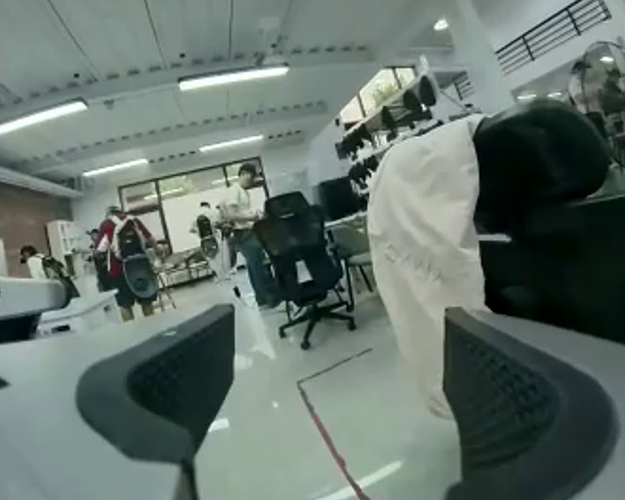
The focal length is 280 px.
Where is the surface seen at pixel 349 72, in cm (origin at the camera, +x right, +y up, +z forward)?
(54.7, 268.0, 375.9)

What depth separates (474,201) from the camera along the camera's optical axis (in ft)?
0.923

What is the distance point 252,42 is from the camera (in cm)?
256.8

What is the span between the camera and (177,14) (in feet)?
5.956

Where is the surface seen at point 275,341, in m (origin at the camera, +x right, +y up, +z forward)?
(-0.313, -0.784, 2.491)

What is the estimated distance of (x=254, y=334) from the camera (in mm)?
2734

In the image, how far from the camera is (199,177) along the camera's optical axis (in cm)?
477.7

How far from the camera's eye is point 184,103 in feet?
11.591

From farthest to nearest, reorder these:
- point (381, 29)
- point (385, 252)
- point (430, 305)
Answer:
point (381, 29) → point (385, 252) → point (430, 305)

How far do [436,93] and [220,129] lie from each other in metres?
3.664

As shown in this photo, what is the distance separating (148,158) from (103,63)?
2.385 m

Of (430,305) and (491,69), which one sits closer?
(430,305)

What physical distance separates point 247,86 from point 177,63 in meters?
1.162

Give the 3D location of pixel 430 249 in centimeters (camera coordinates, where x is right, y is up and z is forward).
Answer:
(13.9, -0.3, 32.6)

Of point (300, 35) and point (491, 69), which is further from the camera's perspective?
point (300, 35)

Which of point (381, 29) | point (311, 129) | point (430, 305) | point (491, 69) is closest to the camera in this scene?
point (430, 305)

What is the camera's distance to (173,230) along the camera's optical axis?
483.7cm

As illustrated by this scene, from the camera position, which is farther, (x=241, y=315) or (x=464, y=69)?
(x=241, y=315)

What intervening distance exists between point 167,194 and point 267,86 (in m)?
2.584

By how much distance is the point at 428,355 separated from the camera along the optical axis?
1.183 ft

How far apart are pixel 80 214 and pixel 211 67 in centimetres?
410.6

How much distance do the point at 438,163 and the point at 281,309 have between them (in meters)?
3.052

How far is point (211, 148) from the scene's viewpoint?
4686 mm
